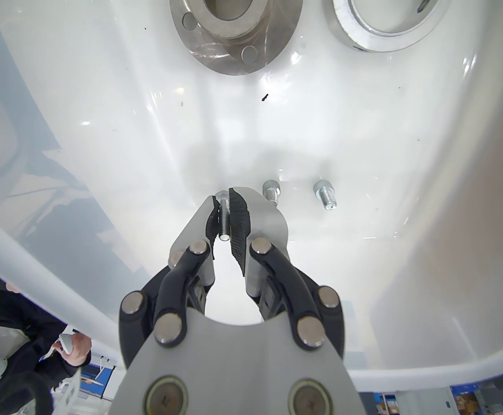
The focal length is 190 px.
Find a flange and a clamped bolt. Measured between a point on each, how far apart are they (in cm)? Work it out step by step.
Flange: pixel (235, 44), depth ≈ 8.0 cm
Clamped bolt: pixel (223, 222), depth ≈ 12.1 cm
Offset in the image plane ≈ 8.3 cm
Depth offset = 12.1 - 8.0 = 4.1 cm
Straight-line distance = √(offset in the image plane² + depth offset²) = √(8.3² + 4.1²) = 9.3 cm
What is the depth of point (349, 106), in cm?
9.8
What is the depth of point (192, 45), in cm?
8.3
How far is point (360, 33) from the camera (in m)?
0.07
